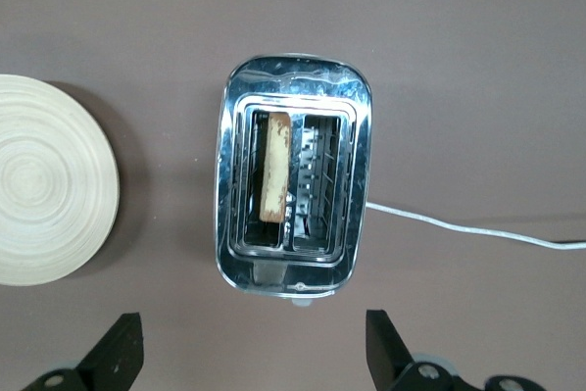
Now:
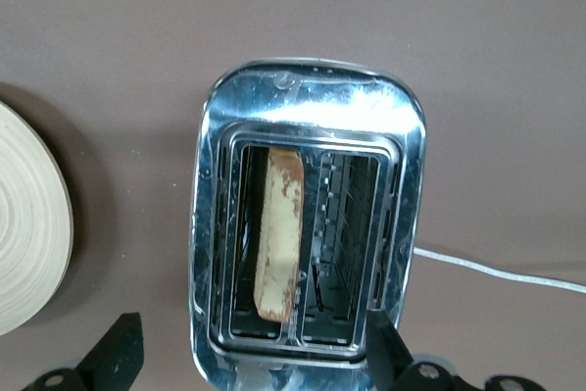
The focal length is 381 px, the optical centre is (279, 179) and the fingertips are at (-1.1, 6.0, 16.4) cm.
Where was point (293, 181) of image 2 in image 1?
[284, 126]
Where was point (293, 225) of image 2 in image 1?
[284, 152]
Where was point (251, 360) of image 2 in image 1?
[258, 262]
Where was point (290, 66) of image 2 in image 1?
[281, 58]
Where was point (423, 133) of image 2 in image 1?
[370, 100]
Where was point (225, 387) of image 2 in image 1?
[241, 282]
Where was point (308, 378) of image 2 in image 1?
[298, 275]
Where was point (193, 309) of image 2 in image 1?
[218, 225]
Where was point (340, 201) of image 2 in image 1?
[322, 162]
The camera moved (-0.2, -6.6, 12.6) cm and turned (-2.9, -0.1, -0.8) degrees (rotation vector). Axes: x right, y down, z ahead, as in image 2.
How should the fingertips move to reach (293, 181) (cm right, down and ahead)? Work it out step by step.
Same point in image 1: (284, 126)
Lens distortion: small
Without the rotation = (284, 126) rotated by (2.9, 0.1, 0.8) degrees = (286, 106)
Shift in y = 106 - 181 = -75 px
Pixels from centre = 106 - 179 = -73 px
Depth = (focal length * move down - pixels from centre * move ahead) / shift = (381 * (-6.6) - (-73) * 12.6) / (-75) = (-2514.6 - (-919.8)) / (-75) = -1594.8 / (-75) = 21.3 cm
Right of the camera = (x - centre x) * depth / focal length = (293 - 279) * 21.3 / 381 = 0.8 cm
Down from the camera = (y - centre y) * depth / focal length = (181 - 179) * 21.3 / 381 = 0.1 cm
Offset = (right, down, depth) - fingertips = (0.8, 0.1, 21.3) - (-1.1, 6.0, 16.4) = (1.9, -5.9, 4.9) cm
Would closing now pinch that exact spot? no
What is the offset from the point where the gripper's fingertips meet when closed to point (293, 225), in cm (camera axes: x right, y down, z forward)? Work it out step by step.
Same point in image 1: (284, 152)
Lens distortion: small
Without the rotation = (284, 152) rotated by (2.9, 0.1, 0.8) degrees = (285, 133)
Shift in y = 133 - 225 = -92 px
Pixels from centre = 133 - 179 = -46 px
Depth = (focal length * move down - pixels from centre * move ahead) / shift = (381 * (-6.6) - (-46) * 12.6) / (-92) = (-2514.6 - (-579.6)) / (-92) = -1935 / (-92) = 21.0 cm
Right of the camera = (x - centre x) * depth / focal length = (293 - 279) * 21.0 / 381 = 0.8 cm
Down from the camera = (y - centre y) * depth / focal length = (225 - 179) * 21.0 / 381 = 2.5 cm
Offset = (right, down, depth) - fingertips = (0.8, 2.5, 21.0) - (-1.1, 6.0, 16.4) = (1.9, -3.5, 4.6) cm
Would closing now pinch that exact spot? no
